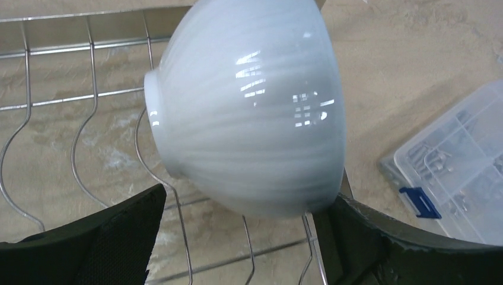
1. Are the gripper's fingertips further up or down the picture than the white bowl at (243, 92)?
down
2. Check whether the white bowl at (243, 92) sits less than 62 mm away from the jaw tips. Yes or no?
no
